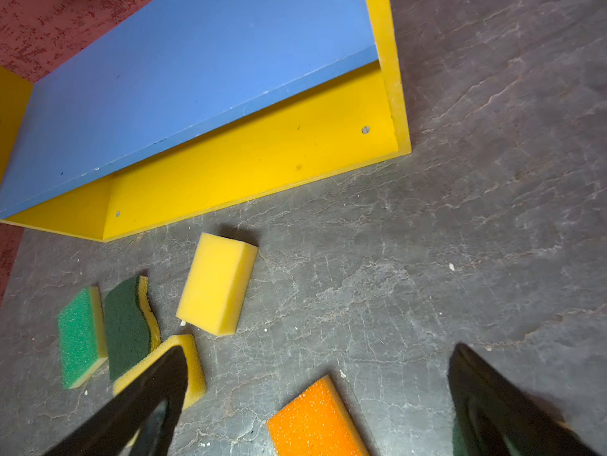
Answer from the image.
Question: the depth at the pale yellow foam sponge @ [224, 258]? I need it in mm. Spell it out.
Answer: three hundred fifteen millimetres

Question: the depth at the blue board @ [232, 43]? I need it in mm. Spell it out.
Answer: two hundred thirty millimetres

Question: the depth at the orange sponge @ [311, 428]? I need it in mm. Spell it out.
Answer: two hundred thirty-seven millimetres

